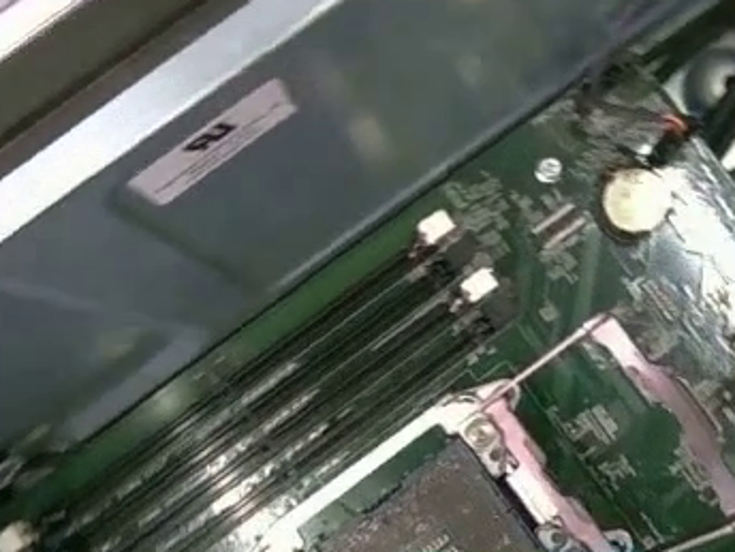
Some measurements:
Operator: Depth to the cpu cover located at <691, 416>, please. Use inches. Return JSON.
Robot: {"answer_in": 9.5}
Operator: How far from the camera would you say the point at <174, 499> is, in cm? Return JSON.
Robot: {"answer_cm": 25.4}
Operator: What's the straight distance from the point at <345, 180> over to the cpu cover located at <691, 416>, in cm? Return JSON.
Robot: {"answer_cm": 12.3}
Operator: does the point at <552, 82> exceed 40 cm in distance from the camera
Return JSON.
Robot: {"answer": false}
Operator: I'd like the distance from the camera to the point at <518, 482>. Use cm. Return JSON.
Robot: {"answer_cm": 23.8}
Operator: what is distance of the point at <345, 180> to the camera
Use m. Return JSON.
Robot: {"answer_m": 0.215}
